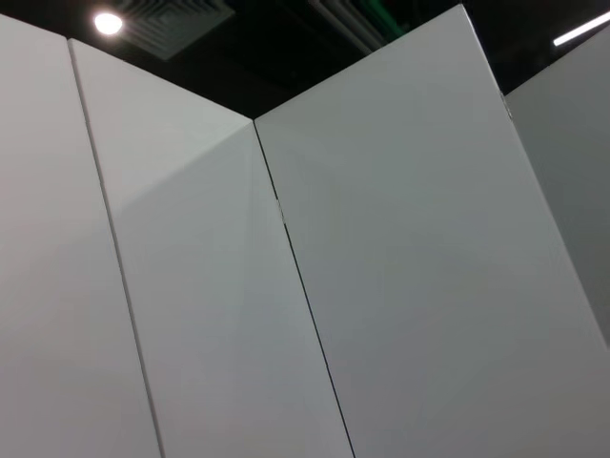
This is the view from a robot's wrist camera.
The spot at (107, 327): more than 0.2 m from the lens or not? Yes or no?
yes
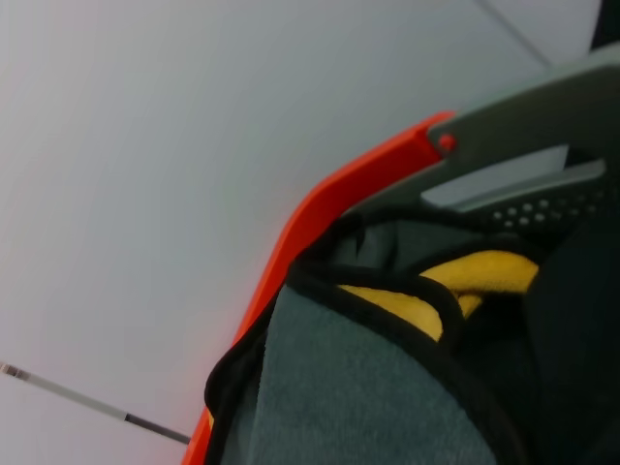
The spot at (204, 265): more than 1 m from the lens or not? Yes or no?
no
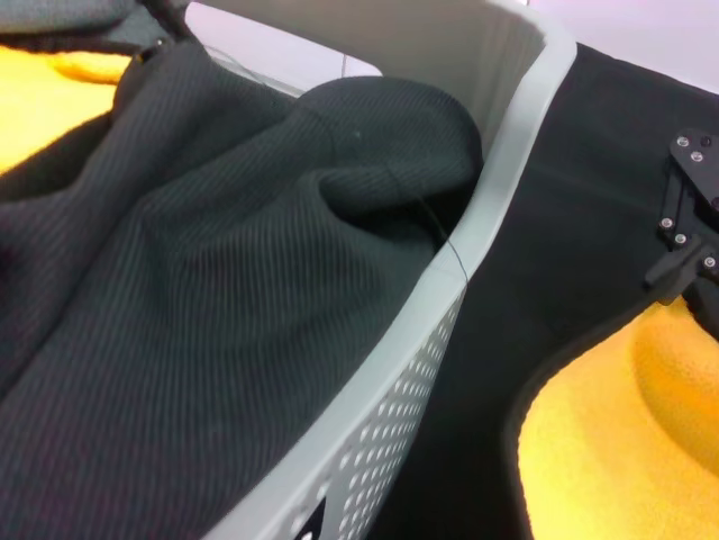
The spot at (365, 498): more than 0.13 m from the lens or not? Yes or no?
yes
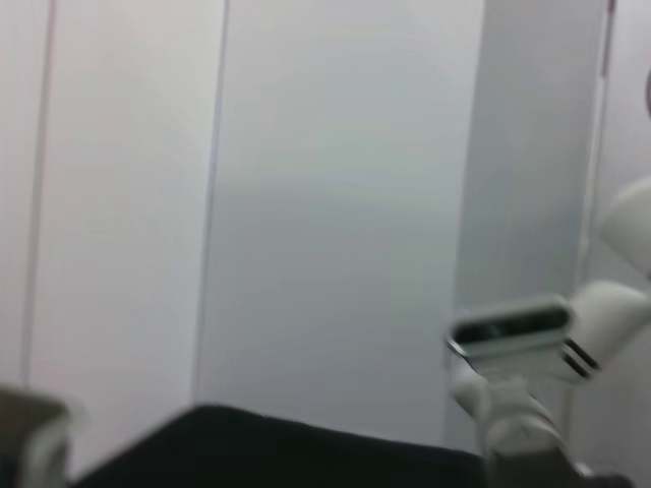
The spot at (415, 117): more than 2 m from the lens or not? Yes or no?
no
